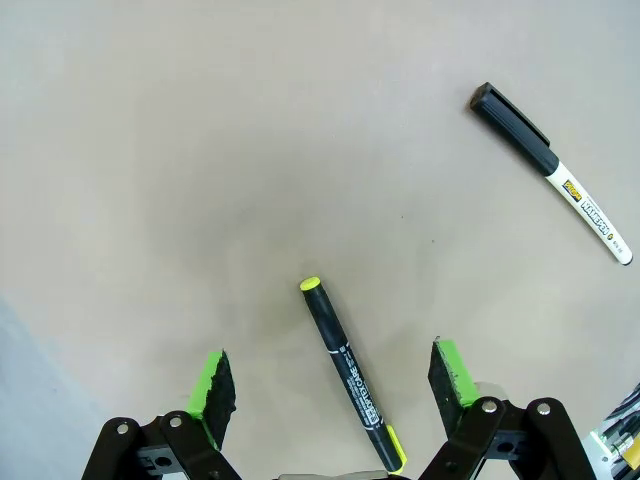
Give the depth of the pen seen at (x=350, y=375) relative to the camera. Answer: 16 cm
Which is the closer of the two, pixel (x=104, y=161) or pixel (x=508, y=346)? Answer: pixel (x=104, y=161)
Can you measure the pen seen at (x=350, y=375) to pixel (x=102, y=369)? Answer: 14 cm
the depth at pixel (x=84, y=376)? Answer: 17 cm
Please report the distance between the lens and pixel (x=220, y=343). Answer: 17 cm
